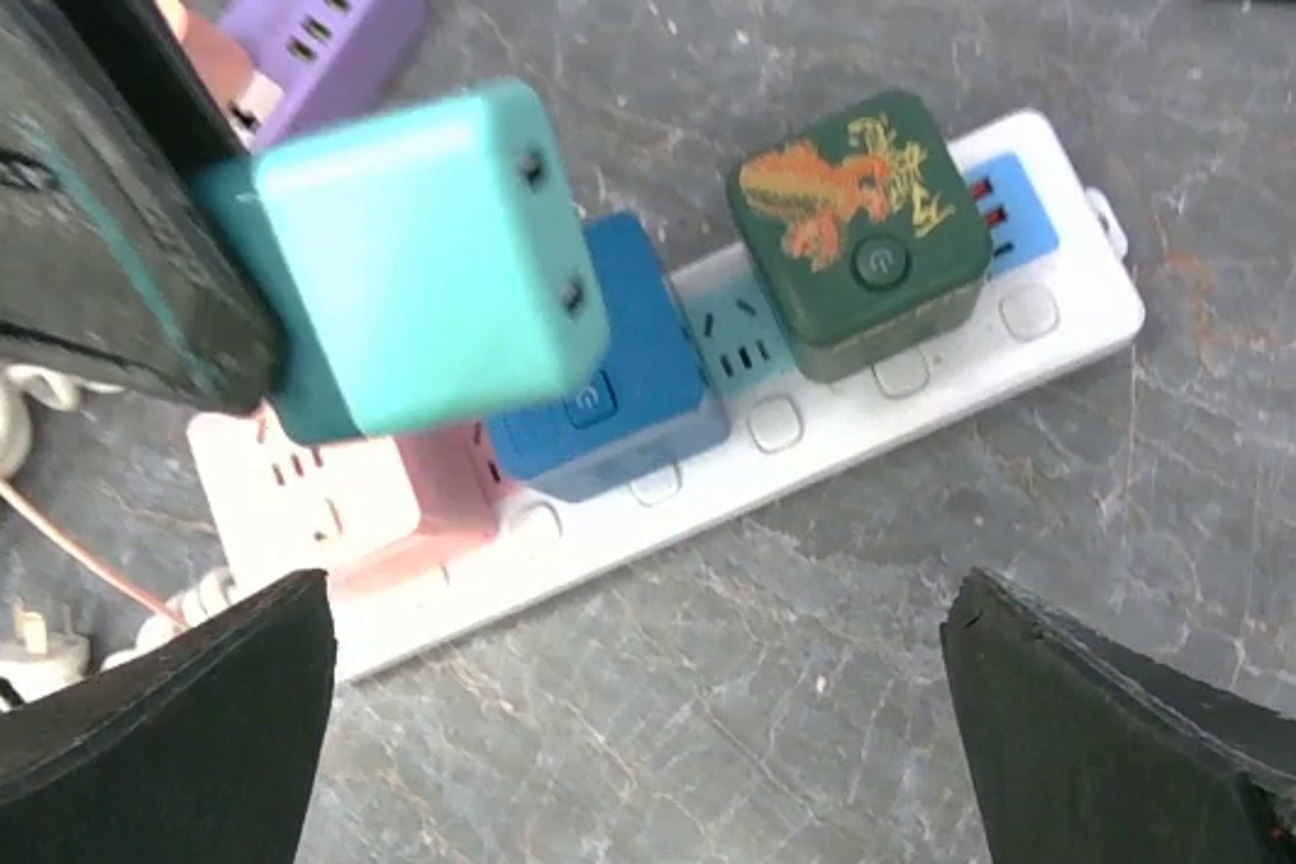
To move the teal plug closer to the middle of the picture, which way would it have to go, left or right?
right
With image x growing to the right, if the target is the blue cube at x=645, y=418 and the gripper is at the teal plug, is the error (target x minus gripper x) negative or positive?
positive
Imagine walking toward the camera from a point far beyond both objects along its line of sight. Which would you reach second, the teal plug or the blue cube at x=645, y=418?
the teal plug
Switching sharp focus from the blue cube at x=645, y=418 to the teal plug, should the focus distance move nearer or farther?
nearer
